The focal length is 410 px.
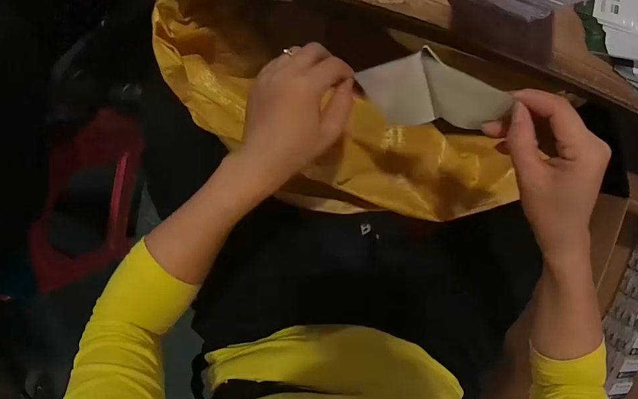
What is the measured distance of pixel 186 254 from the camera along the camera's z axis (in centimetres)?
28.8

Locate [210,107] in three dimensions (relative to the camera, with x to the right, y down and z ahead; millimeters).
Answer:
(-106, -86, 379)

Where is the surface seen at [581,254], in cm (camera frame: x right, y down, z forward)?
(17.5, 4.3, 23.4)

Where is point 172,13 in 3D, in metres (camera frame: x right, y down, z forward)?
(-0.138, -0.163, 0.327)

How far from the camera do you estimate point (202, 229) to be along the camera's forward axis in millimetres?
288

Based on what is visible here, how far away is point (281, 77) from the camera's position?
271 millimetres

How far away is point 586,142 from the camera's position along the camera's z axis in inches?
7.87

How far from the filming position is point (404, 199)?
1.458 ft

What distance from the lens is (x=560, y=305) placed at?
0.26 metres

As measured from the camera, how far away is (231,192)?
0.29 m

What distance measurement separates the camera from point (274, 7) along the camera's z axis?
568 millimetres

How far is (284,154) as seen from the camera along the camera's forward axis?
27.6 centimetres
